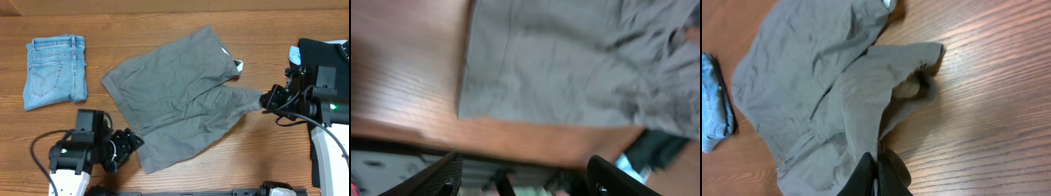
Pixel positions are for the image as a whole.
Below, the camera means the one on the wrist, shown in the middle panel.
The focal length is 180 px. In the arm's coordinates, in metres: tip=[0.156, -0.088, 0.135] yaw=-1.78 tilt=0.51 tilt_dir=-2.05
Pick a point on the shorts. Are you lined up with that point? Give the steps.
Shorts: pixel (569, 60)
Where the gripper would land: (464, 64)
Error right in the picture: about 0.154 m
Error up in the picture: about -0.021 m (measured in the arm's xy plane; from this camera angle, the point appears above the landing spot)
Picture right, in the arm's axes = (cos(yaw), sin(yaw)) = (cos(-1.78), sin(-1.78)) = (-0.208, -0.978)
Picture up, in the arm's axes = (-sin(yaw), cos(yaw)) = (0.978, -0.208)
Move = error right * picture right + error up * picture up = 0.154 * (-0.208, -0.978) + (-0.021) * (0.978, -0.208) = (-0.053, -0.146) m
Target = tip + move = (0.156, -0.088) + (-0.053, -0.146) = (0.103, -0.234) m
Length of the move = sqrt((-0.053)^2 + (-0.146)^2) = 0.155 m
Lined up (within 0.02 m)? 0.155 >= 0.02, so no
